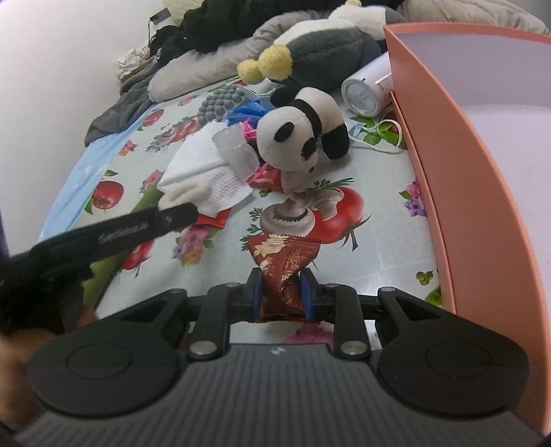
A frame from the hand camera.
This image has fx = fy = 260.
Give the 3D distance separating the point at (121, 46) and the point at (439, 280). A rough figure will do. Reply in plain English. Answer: About 86 in, straight-line.
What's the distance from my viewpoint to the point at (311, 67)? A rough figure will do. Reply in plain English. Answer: 11 in.
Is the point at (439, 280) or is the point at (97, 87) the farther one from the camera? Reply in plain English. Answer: Looks like the point at (97, 87).
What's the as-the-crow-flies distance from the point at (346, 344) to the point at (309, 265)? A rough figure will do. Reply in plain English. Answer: 6 in
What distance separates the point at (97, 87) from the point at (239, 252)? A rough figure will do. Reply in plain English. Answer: Best guess: 70 in.
